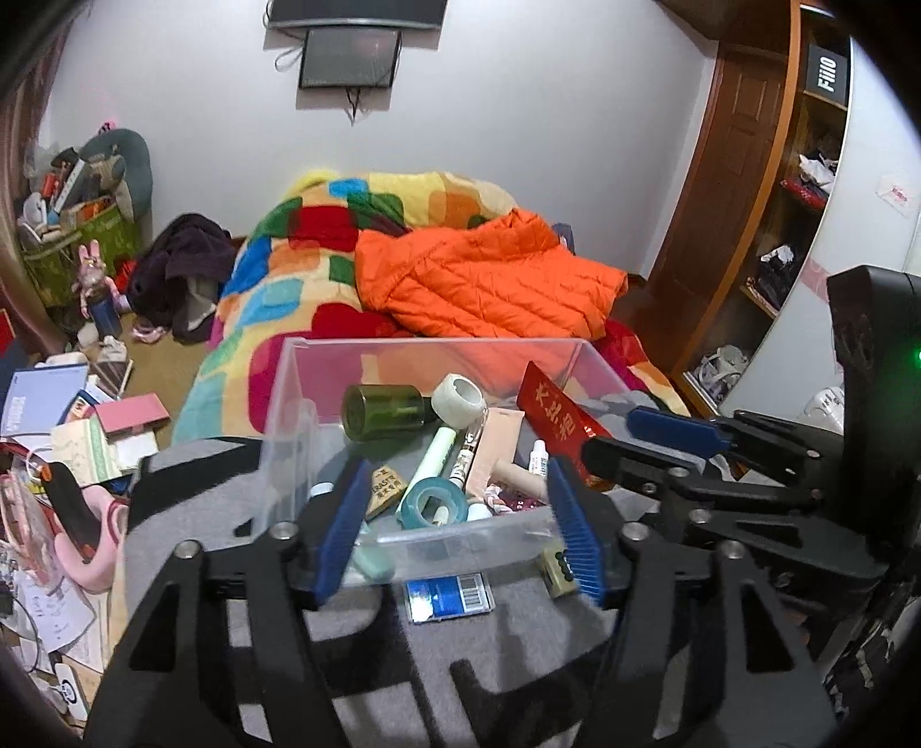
- If this photo were flipped upside down, would the orange jacket seen at (x=497, y=279) appear above the red packet seen at (x=558, y=422)?
= no
- Suppose a leash fixed at the camera lets a toy go as far as the orange jacket seen at (x=497, y=279) at most. Could the toy get to the red packet seen at (x=558, y=422)?
= yes
